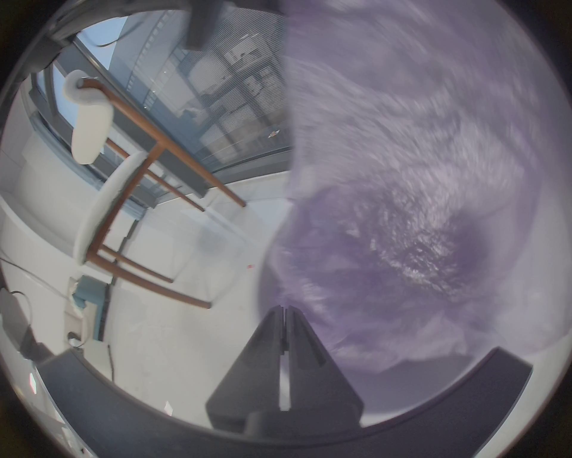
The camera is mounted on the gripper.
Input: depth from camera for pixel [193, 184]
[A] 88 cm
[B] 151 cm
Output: A
